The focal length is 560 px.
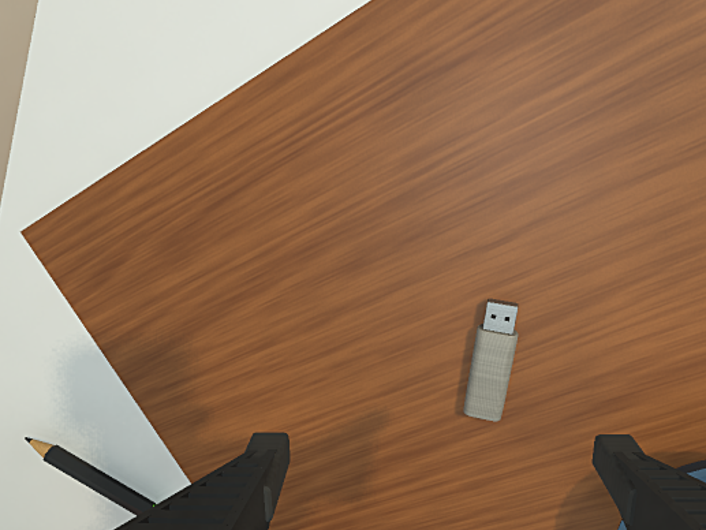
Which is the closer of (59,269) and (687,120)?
(687,120)

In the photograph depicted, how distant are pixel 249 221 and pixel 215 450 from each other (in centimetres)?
12.6

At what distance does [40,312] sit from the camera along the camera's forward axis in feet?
0.96

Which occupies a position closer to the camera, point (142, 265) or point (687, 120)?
point (687, 120)

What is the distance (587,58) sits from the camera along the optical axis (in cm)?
18.6

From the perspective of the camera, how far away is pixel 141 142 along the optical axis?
24.6 cm

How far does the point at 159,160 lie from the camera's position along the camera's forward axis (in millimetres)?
244

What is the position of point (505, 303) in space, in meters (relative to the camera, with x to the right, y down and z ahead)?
(0.060, 0.015, 0.215)

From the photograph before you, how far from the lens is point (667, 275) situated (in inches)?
7.84

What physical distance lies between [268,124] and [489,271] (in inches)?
4.14

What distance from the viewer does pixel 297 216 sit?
0.23 m

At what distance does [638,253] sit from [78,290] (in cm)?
25.2

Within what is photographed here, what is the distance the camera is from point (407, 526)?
10.59 inches

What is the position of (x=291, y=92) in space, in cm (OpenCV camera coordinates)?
(-2.3, -6.6, 21.8)

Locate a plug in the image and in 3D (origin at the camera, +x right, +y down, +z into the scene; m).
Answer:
[492,361], at (0.056, 0.039, 0.221)

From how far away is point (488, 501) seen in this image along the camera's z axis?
0.25 meters

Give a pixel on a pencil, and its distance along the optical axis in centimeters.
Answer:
[92,477], 31.1 centimeters

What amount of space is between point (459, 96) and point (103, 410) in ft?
0.80
